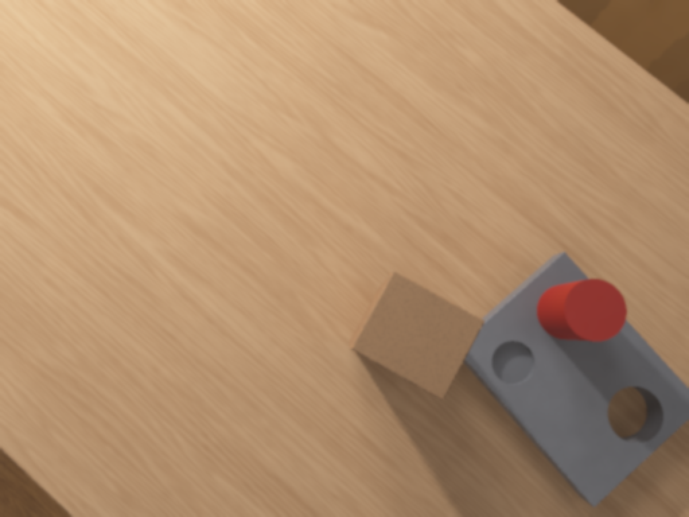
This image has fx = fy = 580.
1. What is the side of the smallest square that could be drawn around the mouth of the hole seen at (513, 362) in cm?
3.4
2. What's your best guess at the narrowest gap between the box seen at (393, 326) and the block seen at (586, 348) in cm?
1.6
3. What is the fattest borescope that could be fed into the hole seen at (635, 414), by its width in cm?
4.3
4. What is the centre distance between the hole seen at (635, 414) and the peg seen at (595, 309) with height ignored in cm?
9.4
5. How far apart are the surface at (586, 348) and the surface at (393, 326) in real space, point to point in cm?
20.8
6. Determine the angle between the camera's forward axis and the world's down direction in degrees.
7
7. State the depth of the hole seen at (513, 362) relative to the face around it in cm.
0.7
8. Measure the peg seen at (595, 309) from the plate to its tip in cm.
5.9
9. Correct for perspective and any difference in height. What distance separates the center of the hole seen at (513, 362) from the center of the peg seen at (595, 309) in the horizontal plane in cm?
5.7
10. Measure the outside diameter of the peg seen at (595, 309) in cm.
4.3
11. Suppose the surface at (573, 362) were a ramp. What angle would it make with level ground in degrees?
0
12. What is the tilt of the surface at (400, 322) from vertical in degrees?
90
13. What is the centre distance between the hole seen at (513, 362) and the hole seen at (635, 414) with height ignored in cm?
10.1
